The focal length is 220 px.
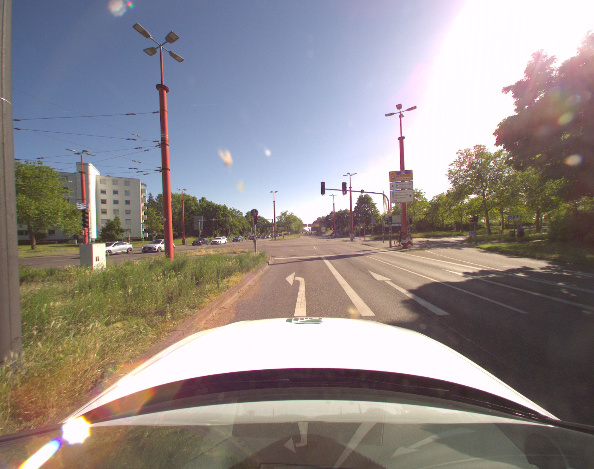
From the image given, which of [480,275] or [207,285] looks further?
[480,275]

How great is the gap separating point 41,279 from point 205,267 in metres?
7.48

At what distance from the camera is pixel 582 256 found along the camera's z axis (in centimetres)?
1024

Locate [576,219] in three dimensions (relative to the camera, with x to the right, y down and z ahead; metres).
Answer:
(16.27, -0.78, 13.11)

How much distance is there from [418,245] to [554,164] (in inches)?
495

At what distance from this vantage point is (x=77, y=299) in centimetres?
352

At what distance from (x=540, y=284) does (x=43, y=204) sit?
207 feet

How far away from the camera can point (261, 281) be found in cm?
712

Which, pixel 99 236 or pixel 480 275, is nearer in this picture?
pixel 480 275

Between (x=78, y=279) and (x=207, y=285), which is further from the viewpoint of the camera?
(x=78, y=279)

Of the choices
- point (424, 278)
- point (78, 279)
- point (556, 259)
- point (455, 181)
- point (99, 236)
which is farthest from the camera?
point (99, 236)

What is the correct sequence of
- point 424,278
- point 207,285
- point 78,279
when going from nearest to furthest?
point 207,285, point 424,278, point 78,279

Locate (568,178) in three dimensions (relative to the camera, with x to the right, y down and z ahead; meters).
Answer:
(13.11, -2.65, 10.92)

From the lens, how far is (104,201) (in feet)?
212

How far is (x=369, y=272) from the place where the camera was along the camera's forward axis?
8.39 meters

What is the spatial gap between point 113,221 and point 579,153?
71.8 meters

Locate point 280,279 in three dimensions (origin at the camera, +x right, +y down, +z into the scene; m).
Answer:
(-0.71, 1.53, 7.44)

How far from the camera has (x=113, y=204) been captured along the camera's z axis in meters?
62.9

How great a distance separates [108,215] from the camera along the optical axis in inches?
2450

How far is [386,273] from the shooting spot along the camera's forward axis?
8.22m

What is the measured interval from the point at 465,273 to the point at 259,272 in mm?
7551

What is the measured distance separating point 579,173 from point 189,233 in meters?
77.9

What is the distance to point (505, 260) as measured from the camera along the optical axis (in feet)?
36.8
